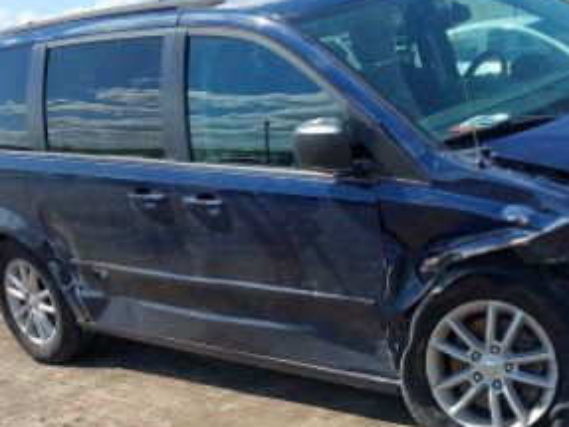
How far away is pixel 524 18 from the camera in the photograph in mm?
5281

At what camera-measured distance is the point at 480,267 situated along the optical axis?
4.10 meters

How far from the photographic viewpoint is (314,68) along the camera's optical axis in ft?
15.0

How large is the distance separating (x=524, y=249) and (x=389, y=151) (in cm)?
69

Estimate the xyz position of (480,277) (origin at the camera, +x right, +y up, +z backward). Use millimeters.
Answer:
(735, -237, -4105)

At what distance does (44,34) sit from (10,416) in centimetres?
204

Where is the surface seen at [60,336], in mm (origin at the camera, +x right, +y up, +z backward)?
(-1265, -701, -6434)

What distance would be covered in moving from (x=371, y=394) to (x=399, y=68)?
1587 mm

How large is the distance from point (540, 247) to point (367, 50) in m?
1.26

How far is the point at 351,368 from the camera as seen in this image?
15.4ft

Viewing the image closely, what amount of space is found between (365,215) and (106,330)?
217 cm

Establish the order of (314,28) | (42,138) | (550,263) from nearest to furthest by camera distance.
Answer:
(550,263), (314,28), (42,138)

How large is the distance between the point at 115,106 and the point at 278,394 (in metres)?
1.62

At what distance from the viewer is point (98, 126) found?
5679 mm

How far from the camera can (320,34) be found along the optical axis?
4718 millimetres

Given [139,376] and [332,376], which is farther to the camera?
[139,376]

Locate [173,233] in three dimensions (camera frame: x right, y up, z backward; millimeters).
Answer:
(-513, -94, -5251)

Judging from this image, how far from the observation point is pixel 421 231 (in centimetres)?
425

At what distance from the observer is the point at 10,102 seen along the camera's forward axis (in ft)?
21.0

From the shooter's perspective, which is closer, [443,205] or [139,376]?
[443,205]

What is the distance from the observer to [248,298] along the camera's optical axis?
16.4 ft

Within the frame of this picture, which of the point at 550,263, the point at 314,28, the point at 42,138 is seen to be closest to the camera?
the point at 550,263
